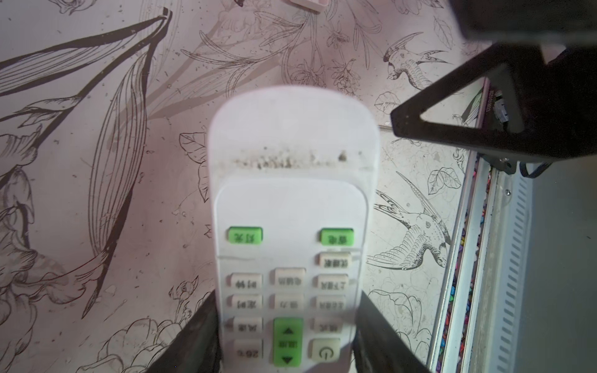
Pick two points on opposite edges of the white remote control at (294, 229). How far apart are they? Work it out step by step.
True span ≈ 5.1 cm
Opposite edges: (212, 229), (367, 229)
Span in the image = 367 − 212 = 155 px
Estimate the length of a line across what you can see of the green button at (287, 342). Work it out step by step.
True span ≈ 1.1 cm
Opposite edges: (273, 342), (302, 342)
Span in the image = 302 − 273 = 29 px
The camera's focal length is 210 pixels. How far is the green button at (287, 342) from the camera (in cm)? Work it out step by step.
Distance from the camera = focal length × true span / span in the image = 210 × 1.1 / 29 = 8.0 cm
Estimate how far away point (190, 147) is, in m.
0.205
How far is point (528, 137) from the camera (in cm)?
10.7
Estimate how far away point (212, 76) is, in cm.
22.3
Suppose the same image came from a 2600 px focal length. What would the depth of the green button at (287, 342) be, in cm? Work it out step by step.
Distance from the camera = focal length × true span / span in the image = 2600 × 1.1 / 29 = 98.6 cm
